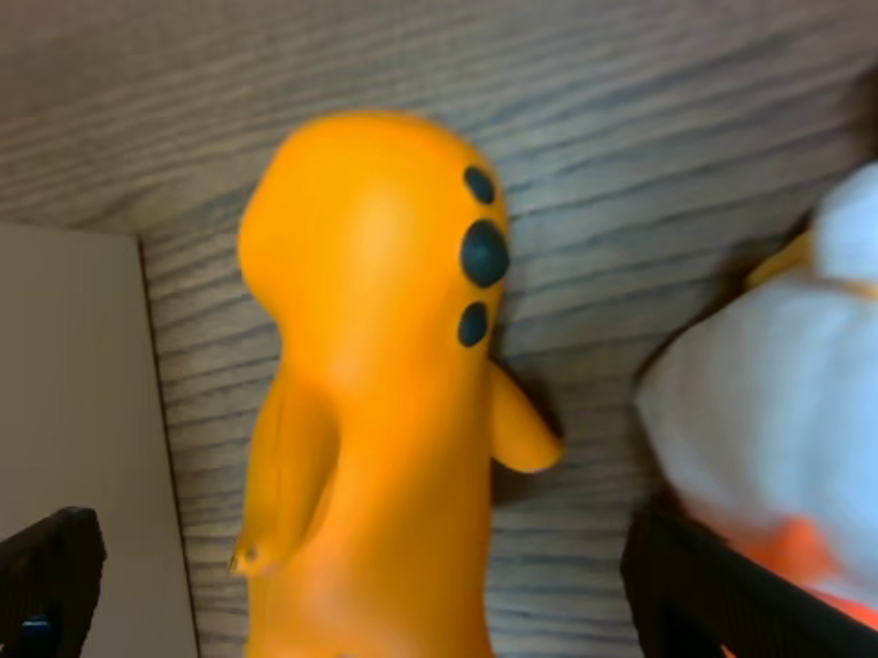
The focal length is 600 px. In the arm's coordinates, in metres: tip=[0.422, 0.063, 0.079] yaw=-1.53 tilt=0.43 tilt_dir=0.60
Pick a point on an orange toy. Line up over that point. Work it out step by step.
Orange toy: at (377, 225)
Going straight down, the gripper lands at: (385, 488)
Error right in the picture: about -0.002 m
Error up in the picture: about 0.054 m
Picture right, in the arm's axes = (cos(yaw), sin(yaw)) = (cos(-1.53), sin(-1.53)) = (0.041, -0.999)
Picture up, in the arm's axes = (-sin(yaw), cos(yaw)) = (0.999, 0.041)
Move = error right * picture right + error up * picture up = -0.002 * (0.041, -0.999) + 0.054 * (0.999, 0.041) = (0.054, 0.004) m
Target = tip + move = (0.422, 0.063) + (0.054, 0.004) = (0.476, 0.067) m
Length of the move = sqrt(0.054^2 + 0.004^2) = 0.054 m
Lined up to begin with (within 0.02 m)? 0.054 >= 0.02, so no
